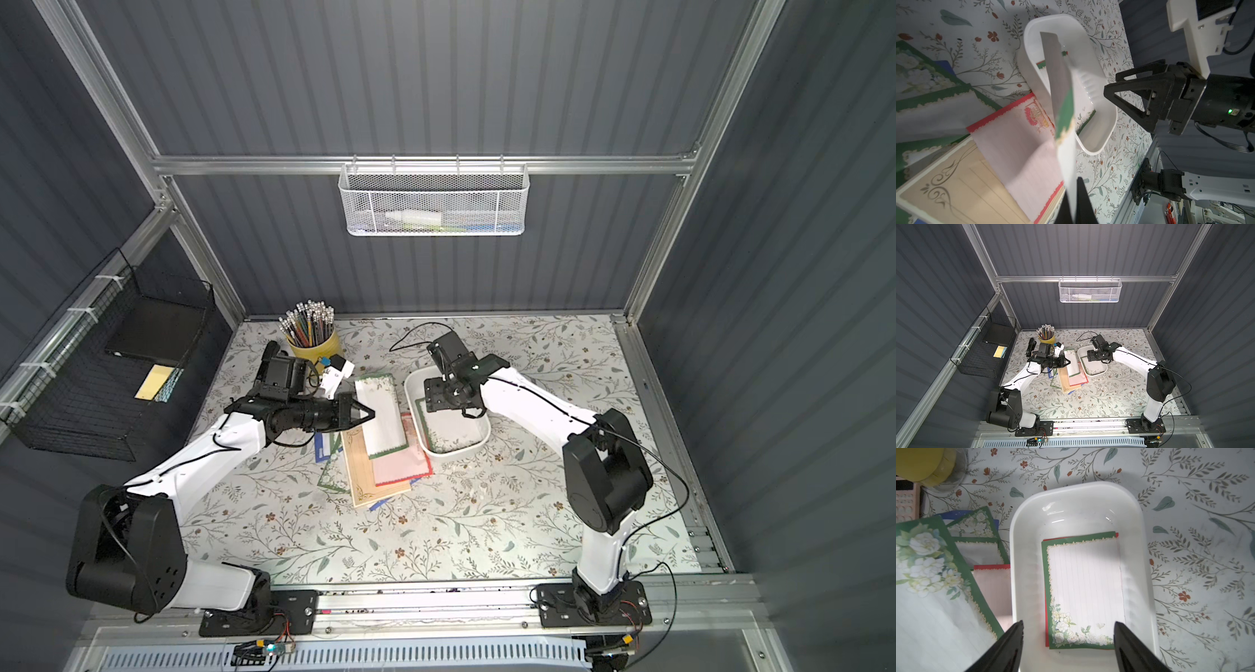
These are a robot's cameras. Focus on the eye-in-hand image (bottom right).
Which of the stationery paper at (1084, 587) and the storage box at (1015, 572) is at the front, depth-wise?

The storage box is closer.

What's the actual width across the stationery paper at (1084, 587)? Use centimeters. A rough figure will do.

Around 13 centimeters across.

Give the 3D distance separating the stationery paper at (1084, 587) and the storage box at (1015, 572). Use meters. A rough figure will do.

~0.11 meters

